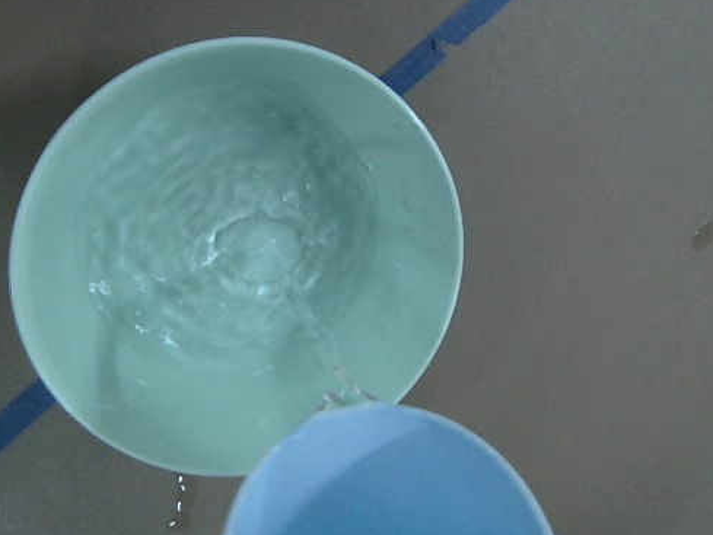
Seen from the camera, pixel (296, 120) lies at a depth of 20.3 centimeters.
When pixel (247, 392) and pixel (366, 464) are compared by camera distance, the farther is pixel (247, 392).
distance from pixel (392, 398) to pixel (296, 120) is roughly 8.9 centimeters
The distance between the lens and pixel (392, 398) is 20.2 centimeters.
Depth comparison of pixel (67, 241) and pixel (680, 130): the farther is pixel (680, 130).
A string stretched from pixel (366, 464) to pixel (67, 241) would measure 10.7 centimeters.
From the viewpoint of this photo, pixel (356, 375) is 21.3 centimeters away.
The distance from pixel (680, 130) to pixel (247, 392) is 18.8 centimeters.
